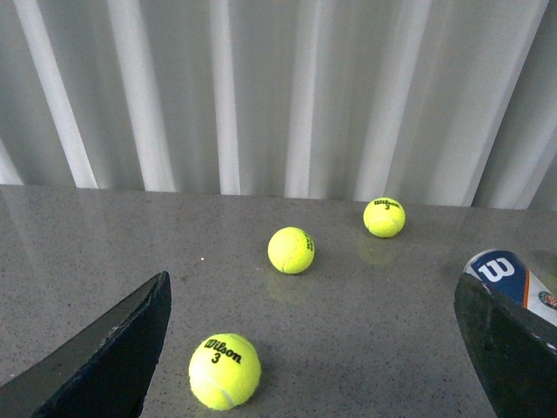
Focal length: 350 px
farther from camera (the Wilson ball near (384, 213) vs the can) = The Wilson ball.
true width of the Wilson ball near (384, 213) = 0.067 metres.
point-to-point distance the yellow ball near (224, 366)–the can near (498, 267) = 0.307 metres.
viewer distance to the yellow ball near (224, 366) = 0.312 metres.
